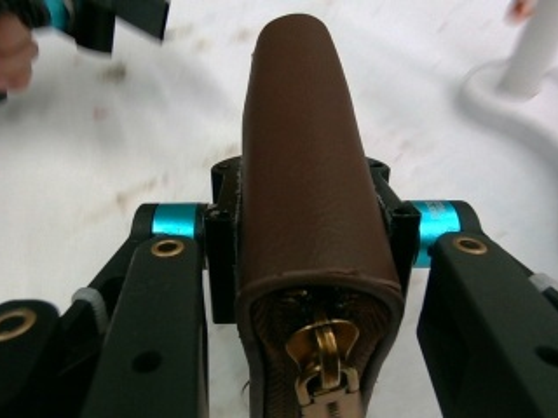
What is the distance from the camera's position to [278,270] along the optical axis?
68mm

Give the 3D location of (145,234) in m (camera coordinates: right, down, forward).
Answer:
(-0.030, 0.006, 0.086)

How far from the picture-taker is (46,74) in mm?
312

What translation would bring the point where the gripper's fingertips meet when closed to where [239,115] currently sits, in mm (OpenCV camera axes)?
(-31, -68, 136)

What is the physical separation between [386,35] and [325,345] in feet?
0.964

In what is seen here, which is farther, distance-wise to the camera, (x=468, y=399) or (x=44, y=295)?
(x=44, y=295)

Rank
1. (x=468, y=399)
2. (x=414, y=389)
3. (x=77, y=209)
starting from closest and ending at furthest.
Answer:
(x=468, y=399) < (x=414, y=389) < (x=77, y=209)

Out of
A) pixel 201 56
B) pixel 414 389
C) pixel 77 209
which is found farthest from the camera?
pixel 201 56

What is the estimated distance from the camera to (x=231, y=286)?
87mm

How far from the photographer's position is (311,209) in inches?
3.03

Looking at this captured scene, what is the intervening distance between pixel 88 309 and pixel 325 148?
0.060 meters

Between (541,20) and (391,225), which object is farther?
(541,20)

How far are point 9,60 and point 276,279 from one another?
0.238 m

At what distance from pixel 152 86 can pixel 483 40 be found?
0.817ft

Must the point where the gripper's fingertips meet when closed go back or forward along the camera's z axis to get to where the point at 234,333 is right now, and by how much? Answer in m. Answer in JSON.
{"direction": "forward", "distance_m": 0.040}

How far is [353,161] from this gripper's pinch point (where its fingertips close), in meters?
0.030

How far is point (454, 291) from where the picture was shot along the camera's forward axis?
68mm

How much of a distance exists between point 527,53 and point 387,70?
88mm

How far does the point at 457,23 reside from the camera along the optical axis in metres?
0.304

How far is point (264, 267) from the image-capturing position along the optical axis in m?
0.070

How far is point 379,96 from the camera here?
9.80 inches

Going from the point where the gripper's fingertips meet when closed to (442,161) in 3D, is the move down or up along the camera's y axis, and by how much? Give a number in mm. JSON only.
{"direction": "up", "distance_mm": 32}

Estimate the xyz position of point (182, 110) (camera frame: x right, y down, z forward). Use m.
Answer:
(-0.067, -0.068, 0.258)

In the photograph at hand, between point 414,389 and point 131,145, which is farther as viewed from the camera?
point 131,145

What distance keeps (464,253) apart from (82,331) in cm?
7.1

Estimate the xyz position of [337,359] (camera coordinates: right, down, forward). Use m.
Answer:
(0.011, 0.028, 0.072)

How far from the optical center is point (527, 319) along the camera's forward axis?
5.8cm
